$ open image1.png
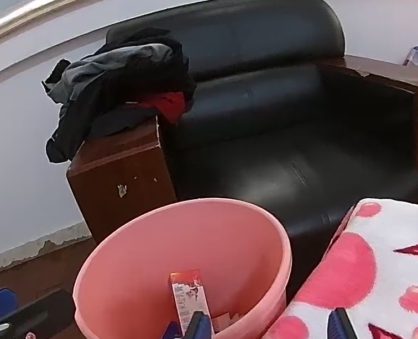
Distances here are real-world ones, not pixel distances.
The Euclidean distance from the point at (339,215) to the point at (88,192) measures 495 millimeters.
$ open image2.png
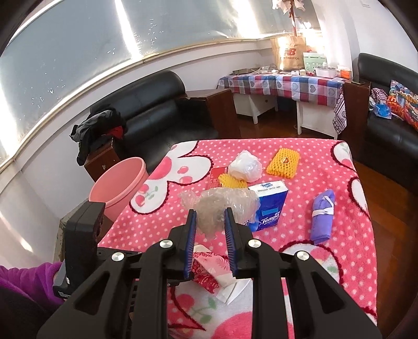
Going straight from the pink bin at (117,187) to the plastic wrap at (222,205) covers 544 millimeters.
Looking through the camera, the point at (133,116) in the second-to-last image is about 749 millimeters away.
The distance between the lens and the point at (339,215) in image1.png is 661 millimeters.
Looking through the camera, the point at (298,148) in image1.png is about 922 millimeters away.
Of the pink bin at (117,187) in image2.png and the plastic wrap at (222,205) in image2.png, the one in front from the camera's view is the plastic wrap.
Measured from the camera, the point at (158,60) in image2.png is 1150 millimeters away.
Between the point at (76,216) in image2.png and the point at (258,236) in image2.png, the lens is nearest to the point at (76,216) in image2.png.
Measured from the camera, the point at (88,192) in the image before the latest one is 592 millimeters away.
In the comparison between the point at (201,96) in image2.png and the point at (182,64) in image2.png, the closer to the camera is the point at (201,96) in image2.png.
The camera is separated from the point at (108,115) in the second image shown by 755 millimeters.
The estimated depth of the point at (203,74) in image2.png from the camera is 1495 millimeters.
